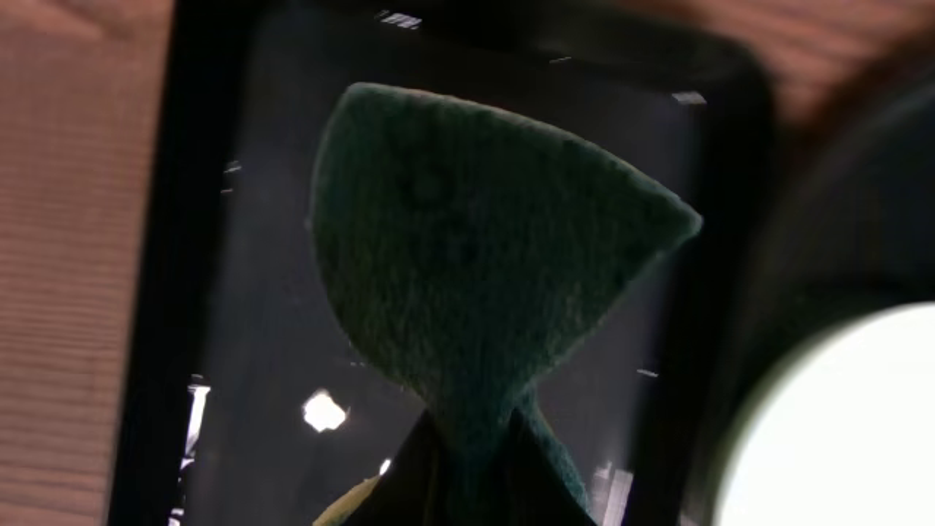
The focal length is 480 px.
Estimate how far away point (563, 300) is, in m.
0.078
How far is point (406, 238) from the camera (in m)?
0.075
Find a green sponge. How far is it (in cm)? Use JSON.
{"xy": [484, 250], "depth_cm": 7.5}
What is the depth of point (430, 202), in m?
0.074
